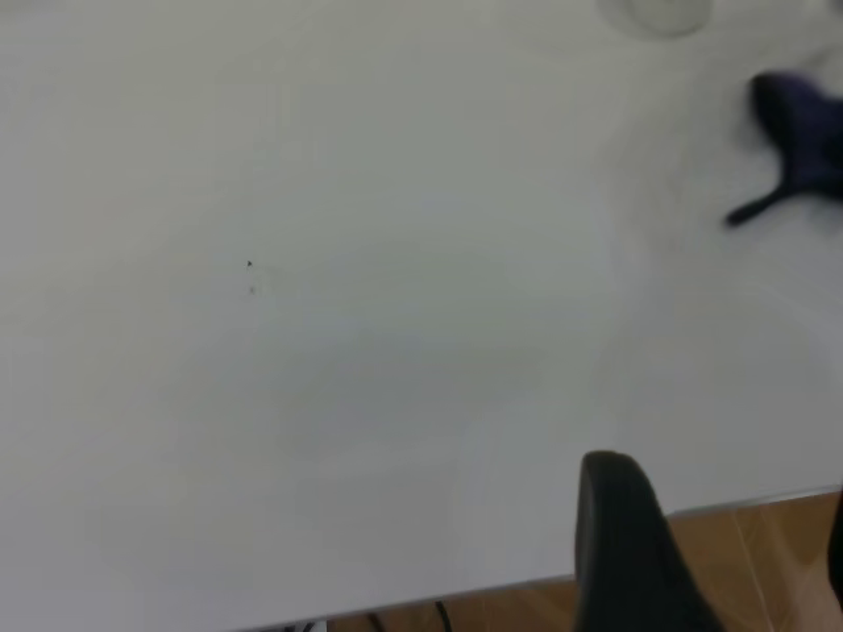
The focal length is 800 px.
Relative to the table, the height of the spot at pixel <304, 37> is zero centimetres.
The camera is forty-eight centimetres above the table.
